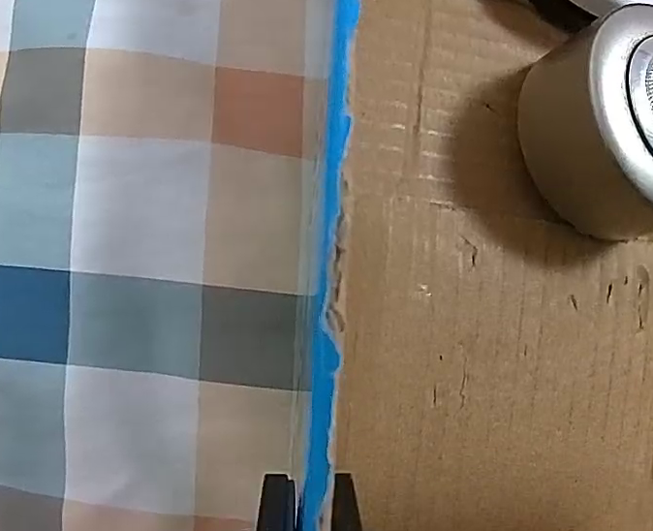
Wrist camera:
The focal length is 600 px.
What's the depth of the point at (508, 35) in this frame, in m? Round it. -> 0.20
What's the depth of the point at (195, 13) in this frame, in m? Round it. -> 0.19
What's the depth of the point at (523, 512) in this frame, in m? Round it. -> 0.19
